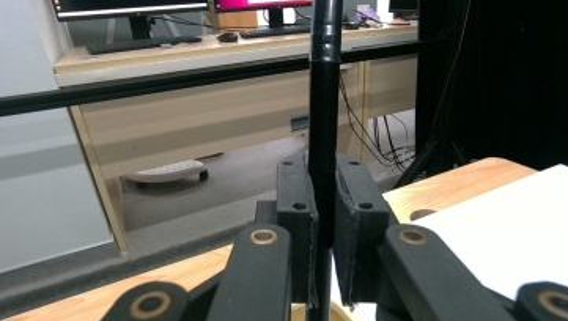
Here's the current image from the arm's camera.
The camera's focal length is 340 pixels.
the desk near (210, 49)–the point at (81, 277) distance (feet) ... 3.2
depth of the point at (546, 30) (feet) ... 3.9
the point at (546, 30) ↔ the point at (505, 106) distance (feet) ... 1.0
viewer distance to the desk near (210, 49) (feet) ... 4.1
sensor-to-point at (81, 277) distance (feet) ... 4.1
the point at (189, 7) or the point at (224, 261) in front ... point at (224, 261)
distance from camera to the point at (521, 24) (feet) ... 4.1
